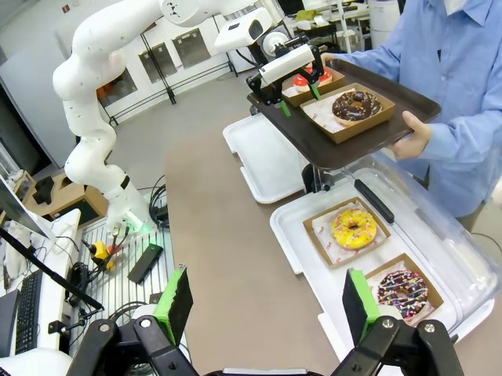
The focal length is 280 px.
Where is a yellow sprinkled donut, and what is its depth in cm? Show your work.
Position in the image: (354, 227)
Opposite edges: (332, 229), (376, 229)
Span in pixels = 376 - 332 = 44 px
True span ~ 9.1 cm
Depth = focal length * true span / span in pixels = 280 * 9.1 / 44 = 57.9 cm
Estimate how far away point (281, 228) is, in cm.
63.1
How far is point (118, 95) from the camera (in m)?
3.853
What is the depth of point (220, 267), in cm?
62.8
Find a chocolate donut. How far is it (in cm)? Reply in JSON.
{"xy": [406, 282], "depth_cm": 42.8}
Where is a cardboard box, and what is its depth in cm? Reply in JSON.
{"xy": [347, 132], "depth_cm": 45.8}
